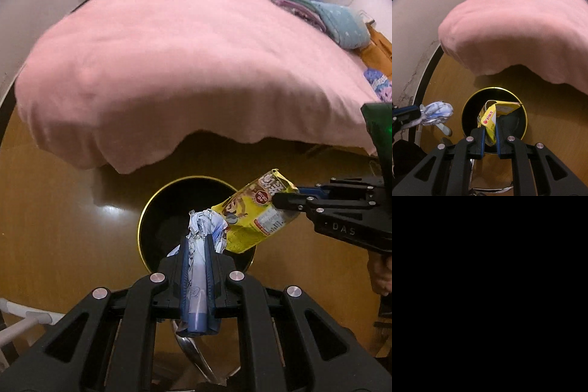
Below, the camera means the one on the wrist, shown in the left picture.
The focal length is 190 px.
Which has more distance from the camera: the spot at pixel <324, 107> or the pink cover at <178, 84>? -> The spot at pixel <324, 107>.
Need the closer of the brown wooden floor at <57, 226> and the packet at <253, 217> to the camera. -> The packet.
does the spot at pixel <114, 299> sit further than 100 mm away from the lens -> No.
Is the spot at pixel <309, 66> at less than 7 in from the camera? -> No.
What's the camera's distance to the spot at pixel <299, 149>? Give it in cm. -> 77.4 cm.
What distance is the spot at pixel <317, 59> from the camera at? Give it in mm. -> 411 mm.
